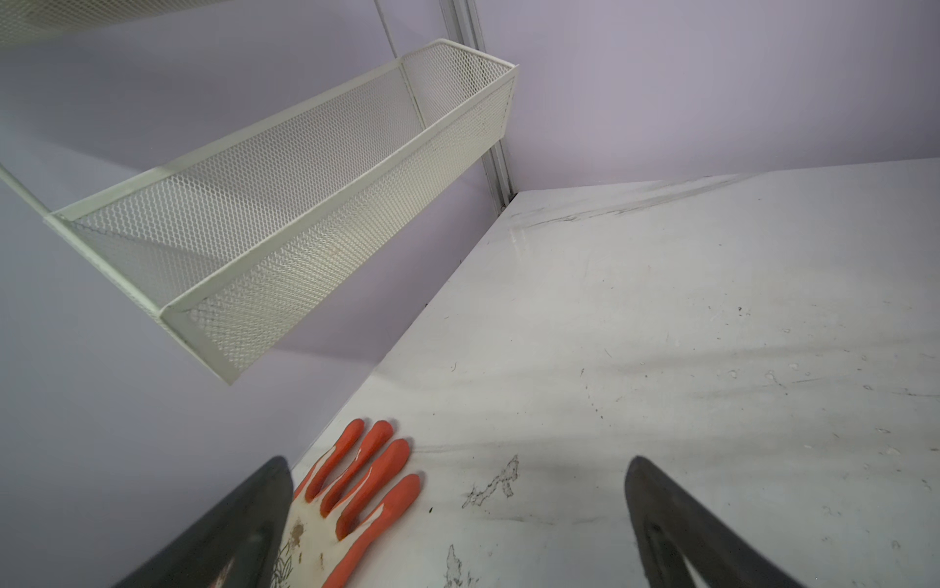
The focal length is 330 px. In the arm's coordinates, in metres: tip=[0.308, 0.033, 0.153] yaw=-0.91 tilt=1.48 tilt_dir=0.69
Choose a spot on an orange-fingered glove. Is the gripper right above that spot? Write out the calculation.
Orange-fingered glove: pixel (366, 478)
Going straight down, the gripper lands: below the image
Error right in the image: about -0.107 m
Error up in the image: about 0.082 m
Image right, in the arm's axes = (cos(yaw), sin(yaw)) = (cos(-0.91), sin(-0.91)) = (0.614, -0.790)
Image up, in the arm's axes = (-sin(yaw), cos(yaw)) = (0.790, 0.614)
Move = error right * image right + error up * image up = -0.107 * (0.614, -0.790) + 0.082 * (0.790, 0.614) = (-0.001, 0.135) m
Goal = tip + move = (0.308, 0.033) + (-0.001, 0.135) = (0.307, 0.168) m
Length of the move = sqrt((-0.001)^2 + 0.135^2) = 0.135 m
Lined up (within 0.02 m)? 0.135 >= 0.02, so no
